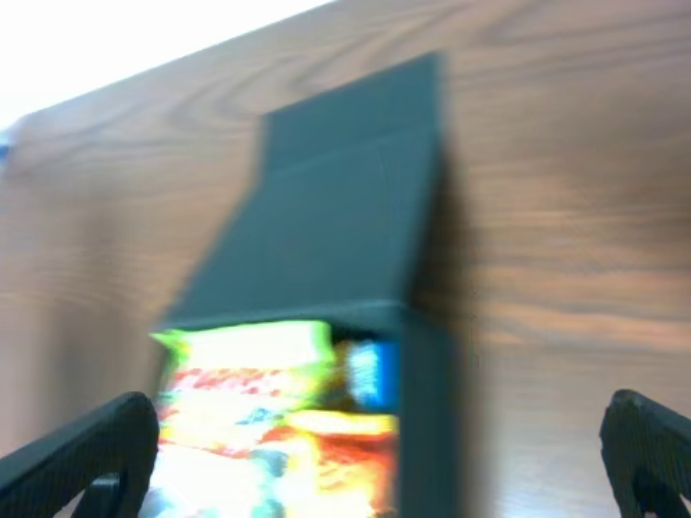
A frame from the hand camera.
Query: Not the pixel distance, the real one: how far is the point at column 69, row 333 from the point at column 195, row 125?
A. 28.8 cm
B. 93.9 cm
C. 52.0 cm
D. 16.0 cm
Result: A.
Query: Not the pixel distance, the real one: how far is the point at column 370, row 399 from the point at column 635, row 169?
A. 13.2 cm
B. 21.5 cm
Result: B.
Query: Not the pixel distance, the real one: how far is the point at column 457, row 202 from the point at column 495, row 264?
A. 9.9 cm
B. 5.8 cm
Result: B.
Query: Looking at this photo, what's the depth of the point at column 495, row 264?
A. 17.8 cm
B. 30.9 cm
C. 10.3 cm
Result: B.
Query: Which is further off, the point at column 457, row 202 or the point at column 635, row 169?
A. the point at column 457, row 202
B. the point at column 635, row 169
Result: A.
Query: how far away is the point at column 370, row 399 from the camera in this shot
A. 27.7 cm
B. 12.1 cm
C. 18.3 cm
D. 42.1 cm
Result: A.
